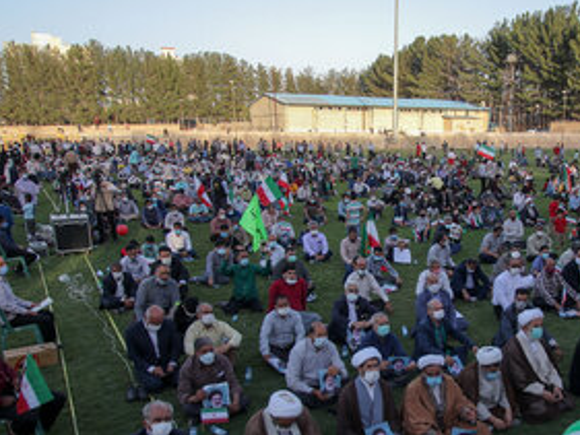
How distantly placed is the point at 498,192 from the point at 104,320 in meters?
17.5

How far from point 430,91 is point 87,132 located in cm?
4396

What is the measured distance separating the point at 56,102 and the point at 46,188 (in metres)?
45.4

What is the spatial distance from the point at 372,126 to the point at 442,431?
54.8 metres

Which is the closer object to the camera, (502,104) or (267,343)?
(267,343)

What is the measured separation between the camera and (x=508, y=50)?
2571 inches

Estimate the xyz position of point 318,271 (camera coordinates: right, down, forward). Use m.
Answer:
(0.71, 1.23, 13.10)

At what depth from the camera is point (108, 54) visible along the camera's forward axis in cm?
7727

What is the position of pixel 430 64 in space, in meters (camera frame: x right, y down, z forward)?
(19.74, -20.85, 80.50)

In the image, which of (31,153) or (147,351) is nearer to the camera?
(147,351)

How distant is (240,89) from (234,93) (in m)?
2.36

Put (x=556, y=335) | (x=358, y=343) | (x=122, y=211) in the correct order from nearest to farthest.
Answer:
(x=358, y=343)
(x=556, y=335)
(x=122, y=211)

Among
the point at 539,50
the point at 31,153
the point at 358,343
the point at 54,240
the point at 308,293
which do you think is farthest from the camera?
the point at 539,50

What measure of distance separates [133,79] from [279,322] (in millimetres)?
73406

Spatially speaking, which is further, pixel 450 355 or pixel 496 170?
pixel 496 170

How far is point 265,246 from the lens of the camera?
12.8 meters

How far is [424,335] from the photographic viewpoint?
6976 mm

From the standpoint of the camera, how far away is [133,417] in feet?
21.5

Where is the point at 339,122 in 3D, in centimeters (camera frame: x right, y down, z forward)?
(520, -906, 5777)

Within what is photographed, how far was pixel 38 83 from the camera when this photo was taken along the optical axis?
7341 cm

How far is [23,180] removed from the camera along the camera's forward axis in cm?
1857

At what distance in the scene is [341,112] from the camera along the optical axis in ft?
190

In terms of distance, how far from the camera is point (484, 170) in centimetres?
2340
